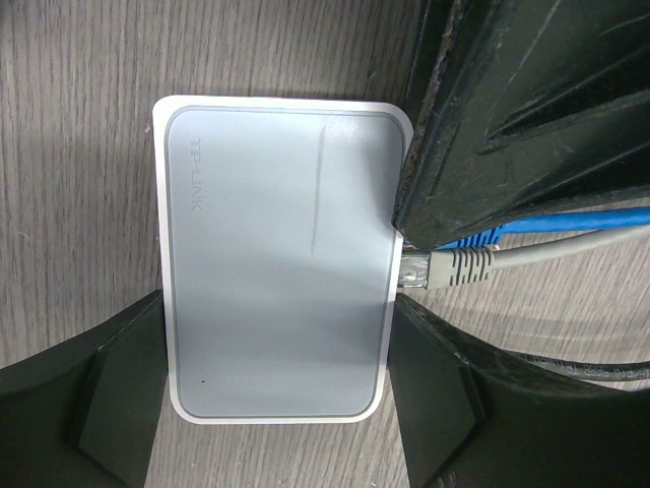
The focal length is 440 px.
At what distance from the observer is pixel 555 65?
0.079m

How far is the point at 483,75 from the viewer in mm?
79

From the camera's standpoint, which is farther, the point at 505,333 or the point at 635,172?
the point at 505,333

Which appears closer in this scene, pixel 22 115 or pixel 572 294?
pixel 22 115

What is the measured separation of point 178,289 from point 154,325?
0.49 inches

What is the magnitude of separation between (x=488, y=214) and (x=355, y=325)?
2.01 inches

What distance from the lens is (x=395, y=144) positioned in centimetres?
11.9

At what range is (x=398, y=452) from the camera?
0.192 m

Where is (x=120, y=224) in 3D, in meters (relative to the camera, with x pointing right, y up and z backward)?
(-0.067, 0.006, -0.137)

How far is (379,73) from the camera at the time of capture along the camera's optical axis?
0.450ft

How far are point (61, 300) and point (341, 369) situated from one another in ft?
0.319

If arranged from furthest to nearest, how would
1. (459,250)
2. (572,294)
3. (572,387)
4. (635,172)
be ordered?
(572,294) > (459,250) > (635,172) > (572,387)

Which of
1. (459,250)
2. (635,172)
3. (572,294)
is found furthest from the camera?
(572,294)

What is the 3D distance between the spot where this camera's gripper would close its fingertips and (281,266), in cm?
2.6

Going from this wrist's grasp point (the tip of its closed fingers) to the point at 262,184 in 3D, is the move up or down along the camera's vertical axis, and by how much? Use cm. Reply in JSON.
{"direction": "up", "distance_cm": 3.5}

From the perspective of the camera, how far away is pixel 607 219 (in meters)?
0.150

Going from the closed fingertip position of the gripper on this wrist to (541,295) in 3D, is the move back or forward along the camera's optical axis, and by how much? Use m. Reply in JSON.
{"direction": "forward", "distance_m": 0.028}

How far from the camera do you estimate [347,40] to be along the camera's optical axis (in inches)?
5.20

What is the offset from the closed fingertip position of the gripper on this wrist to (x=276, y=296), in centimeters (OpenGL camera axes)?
(0.3, 0.3, 2.0)

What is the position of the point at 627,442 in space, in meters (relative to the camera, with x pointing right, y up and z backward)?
(0.033, -0.022, -0.051)

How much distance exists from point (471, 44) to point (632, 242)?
13.9 centimetres

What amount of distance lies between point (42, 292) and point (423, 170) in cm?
12.8

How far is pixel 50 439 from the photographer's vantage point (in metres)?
0.066

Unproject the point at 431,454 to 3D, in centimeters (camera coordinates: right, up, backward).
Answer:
(2.4, -4.8, -10.2)

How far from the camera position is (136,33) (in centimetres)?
12.0

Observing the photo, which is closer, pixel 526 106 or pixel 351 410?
pixel 526 106

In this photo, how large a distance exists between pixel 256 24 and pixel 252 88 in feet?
0.058
